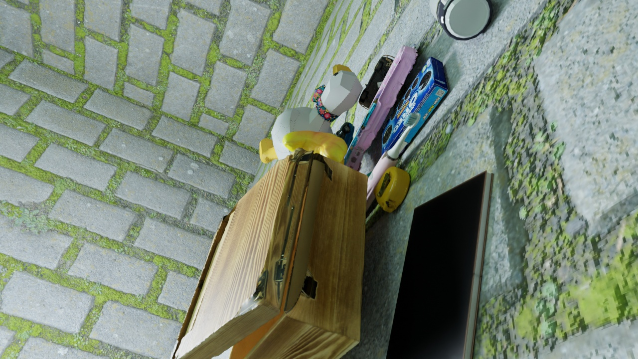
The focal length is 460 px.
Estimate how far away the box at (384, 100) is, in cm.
81.9
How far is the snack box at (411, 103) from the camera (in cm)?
70.0
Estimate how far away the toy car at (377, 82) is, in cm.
90.9
